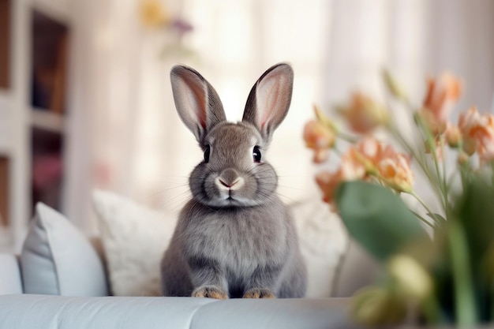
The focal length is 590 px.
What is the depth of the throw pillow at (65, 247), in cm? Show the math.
Endpoints: (41, 202), (41, 293)
Physical size ≈ 18.8 cm
Size in the image = 293 - 202 = 91 px
Distance from the camera = focal length * physical size / size in the image = 590 * 18.8 / 91 = 121.9 cm
